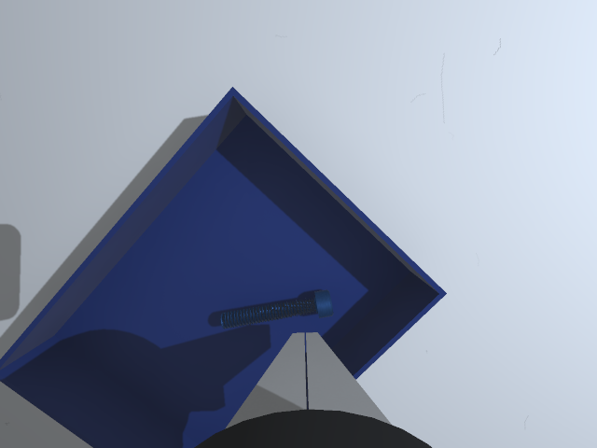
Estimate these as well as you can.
**Question:** depth from camera for the bolt @ 279,311
**Answer:** 6.4 inches

**Question:** depth from camera for the spot at 509,333
**Answer:** 7.2 inches

**Question:** depth from camera for the spot at 387,48
**Answer:** 6.1 inches

**Question:** depth from camera for the tray @ 198,264
**Answer:** 6.7 inches

